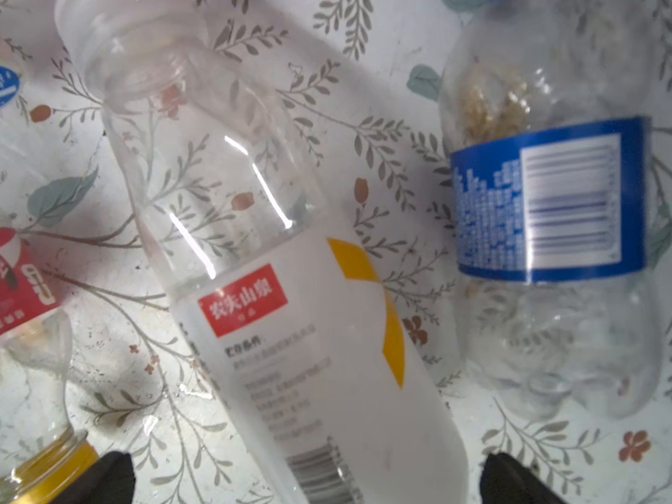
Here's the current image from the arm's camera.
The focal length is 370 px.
**Question:** Could you estimate how far the white-label bottle seen at (x=314, y=341) is from the camera? Reply in plain English.
**Answer:** The photo places the white-label bottle seen at (x=314, y=341) at a depth of 94 millimeters.

**Question:** Pick the farther one: the blue-label bottle seen at (x=552, y=204) or the spot at pixel (x=371, y=238). Reply in plain English.
**Answer:** Of the blue-label bottle seen at (x=552, y=204) and the spot at pixel (x=371, y=238), the more remote from the camera is the spot at pixel (x=371, y=238).

**Question:** Checking: how far is the spot at pixel (x=355, y=164) from my camera right now? Reply in plain English.
**Answer:** In camera coordinates, the spot at pixel (x=355, y=164) has a depth of 157 millimeters.

**Question:** Which of the two, the spot at pixel (x=144, y=473) or the spot at pixel (x=109, y=46), is further from the camera? Reply in plain English.
**Answer:** Depth comparison of the spot at pixel (x=144, y=473) and the spot at pixel (x=109, y=46): the farther is the spot at pixel (x=144, y=473).

